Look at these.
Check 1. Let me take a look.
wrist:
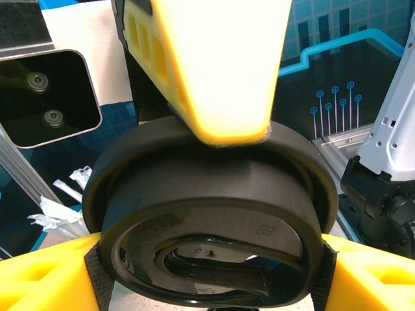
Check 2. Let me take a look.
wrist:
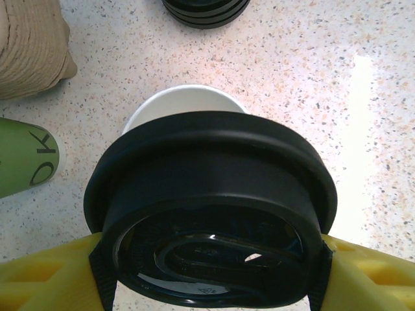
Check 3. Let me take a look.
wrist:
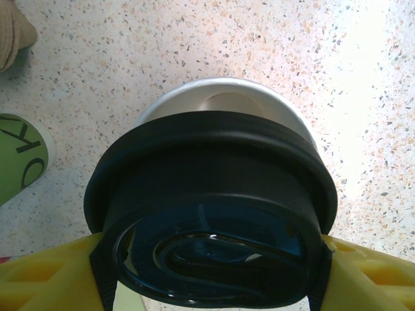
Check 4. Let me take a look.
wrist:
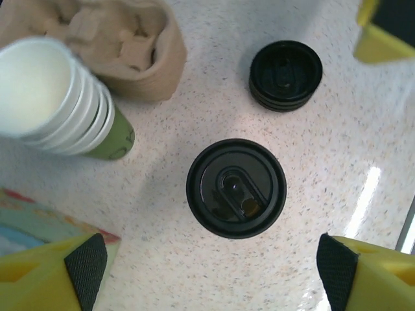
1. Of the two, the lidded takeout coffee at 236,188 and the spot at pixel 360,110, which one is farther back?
spot at pixel 360,110
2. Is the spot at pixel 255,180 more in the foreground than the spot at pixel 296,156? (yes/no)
Yes
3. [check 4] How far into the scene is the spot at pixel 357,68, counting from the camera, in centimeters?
35.7
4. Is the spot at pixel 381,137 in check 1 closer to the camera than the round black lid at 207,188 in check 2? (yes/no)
No
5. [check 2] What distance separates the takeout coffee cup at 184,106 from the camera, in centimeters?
15.4
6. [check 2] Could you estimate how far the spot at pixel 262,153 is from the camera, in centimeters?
7.3
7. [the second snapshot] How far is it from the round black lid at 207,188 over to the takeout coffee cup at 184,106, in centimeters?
10.0
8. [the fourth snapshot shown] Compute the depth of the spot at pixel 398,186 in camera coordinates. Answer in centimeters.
31.5
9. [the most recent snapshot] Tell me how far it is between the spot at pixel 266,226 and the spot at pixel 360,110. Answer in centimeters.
24.0
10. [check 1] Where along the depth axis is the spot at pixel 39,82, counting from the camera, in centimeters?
10.9
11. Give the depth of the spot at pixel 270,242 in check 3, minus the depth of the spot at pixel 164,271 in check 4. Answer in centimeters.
-24.5
